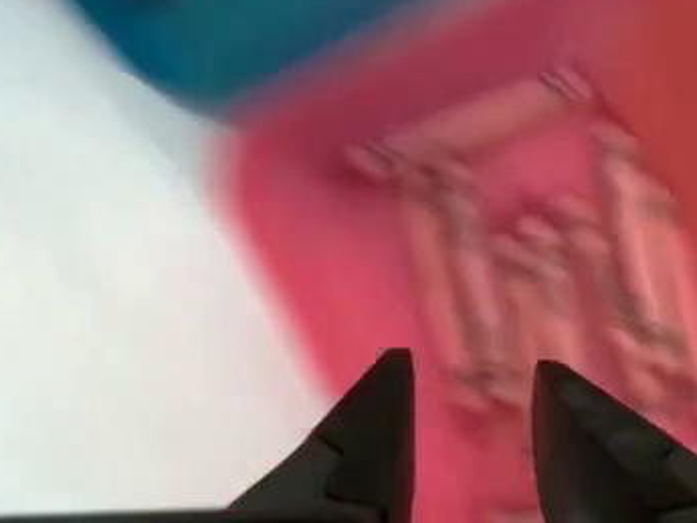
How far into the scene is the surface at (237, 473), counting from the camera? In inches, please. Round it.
8 in.

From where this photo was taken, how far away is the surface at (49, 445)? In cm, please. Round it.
22 cm.

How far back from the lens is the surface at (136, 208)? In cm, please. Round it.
24 cm.

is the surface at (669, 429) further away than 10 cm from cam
Yes.

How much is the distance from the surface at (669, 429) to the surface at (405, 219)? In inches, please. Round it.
4 in.

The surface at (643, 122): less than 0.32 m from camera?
Yes.

